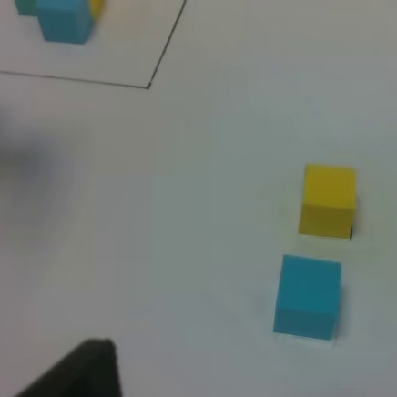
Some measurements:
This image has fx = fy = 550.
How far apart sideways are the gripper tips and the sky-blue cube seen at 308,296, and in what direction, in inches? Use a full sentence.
The sideways correction needed to align the end effector with the sky-blue cube seen at 308,296 is 1.1 inches to the right.
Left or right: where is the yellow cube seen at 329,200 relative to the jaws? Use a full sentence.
Relative to the end effector, the yellow cube seen at 329,200 falls on the right.
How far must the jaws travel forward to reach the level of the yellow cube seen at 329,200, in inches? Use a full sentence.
Depth-wise, along the approach, the yellow cube seen at 329,200 lies in front of the fingers by 11.2 inches.
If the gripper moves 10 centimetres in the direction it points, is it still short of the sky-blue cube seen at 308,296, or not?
Yep
